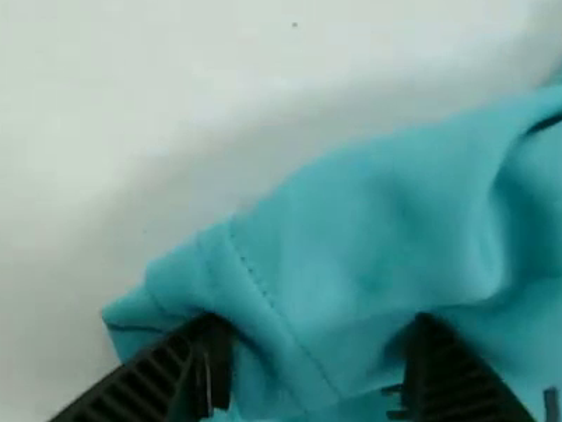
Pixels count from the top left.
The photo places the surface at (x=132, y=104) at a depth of 13 cm.
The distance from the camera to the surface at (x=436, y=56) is 13 cm.
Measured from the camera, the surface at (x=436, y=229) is 12 cm away.
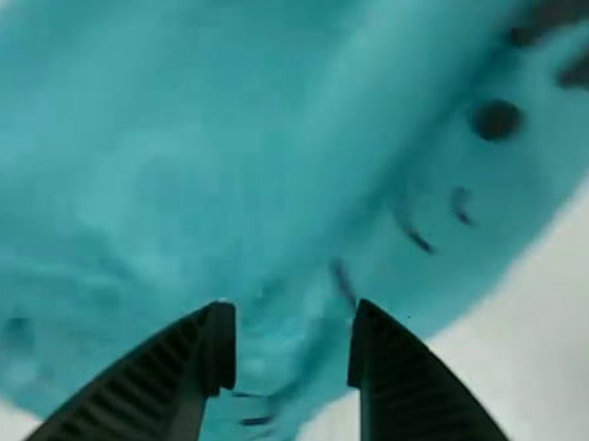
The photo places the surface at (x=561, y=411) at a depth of 21 cm.
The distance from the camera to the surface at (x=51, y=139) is 17 cm.
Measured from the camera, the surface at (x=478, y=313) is 20 cm away.
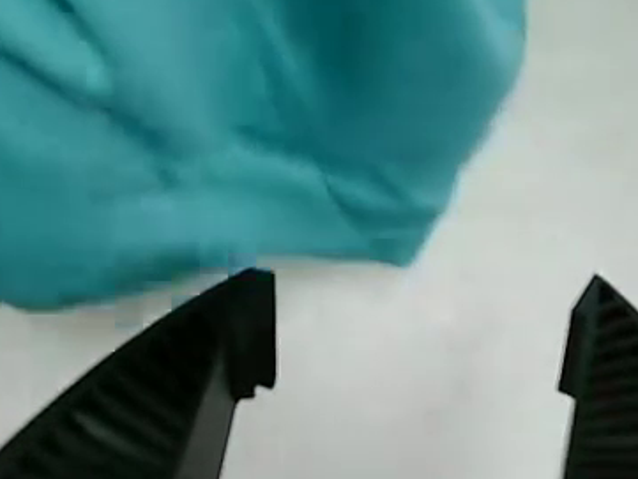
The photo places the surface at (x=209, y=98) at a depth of 15 cm.
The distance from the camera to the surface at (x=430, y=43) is 14 cm.
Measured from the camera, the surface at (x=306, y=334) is 19 cm away.
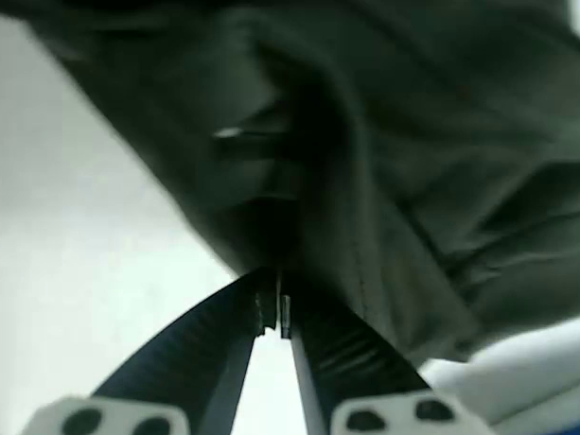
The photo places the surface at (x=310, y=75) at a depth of 12 cm.
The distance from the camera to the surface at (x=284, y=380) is 17 cm.
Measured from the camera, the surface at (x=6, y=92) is 13 cm away.
